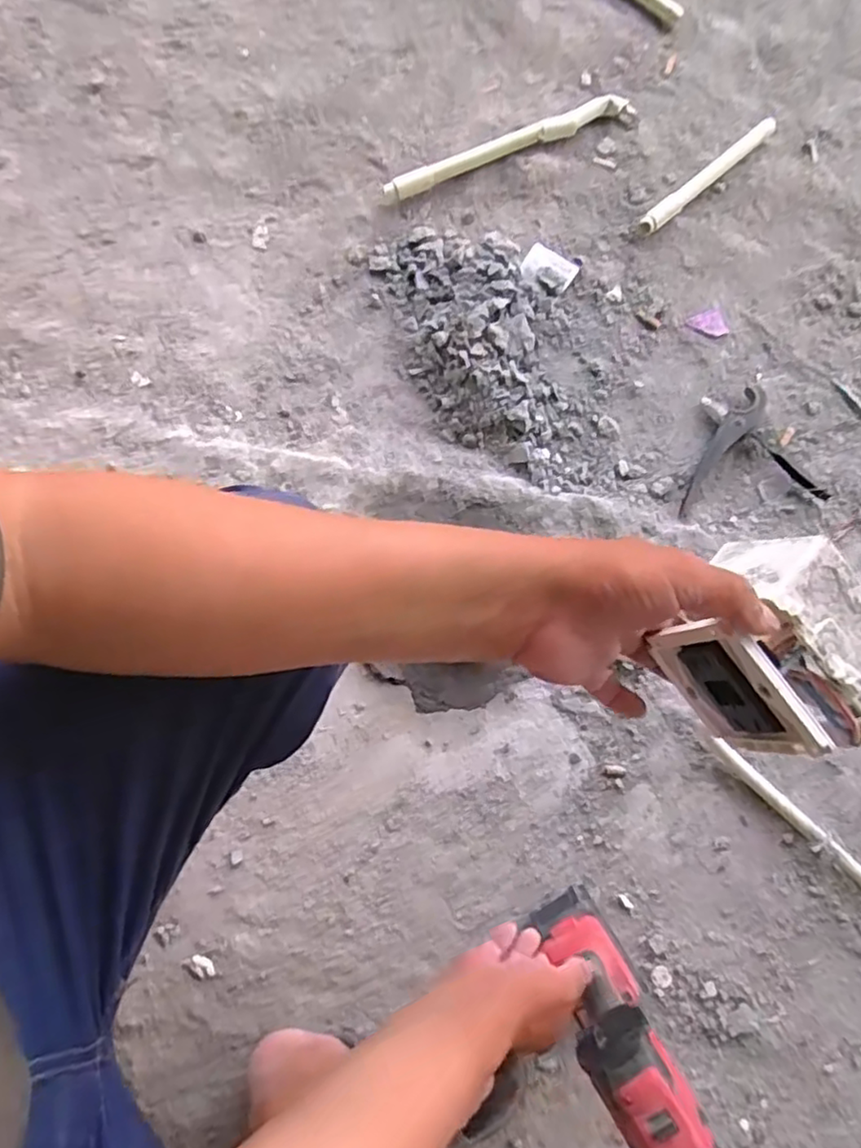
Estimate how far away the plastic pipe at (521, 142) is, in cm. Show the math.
Endpoints: (382, 192), (629, 103)
Real size ≈ 32.7 cm
Size in the image = √((629 - 382)² + (192 - 103)²) = 263 px
Focal length ≈ 640 px
Distance = focal length · real size / size in the image = 640 · 32.7 / 263 = 79.6 cm
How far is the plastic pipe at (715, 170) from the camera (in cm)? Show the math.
Endpoints: (641, 231), (776, 122)
Real size ≈ 21.3 cm
Size in the image = √((776 - 641)² + (231 - 122)²) = 174 px
Distance = focal length · real size / size in the image = 640 · 21.3 / 174 = 78.3 cm
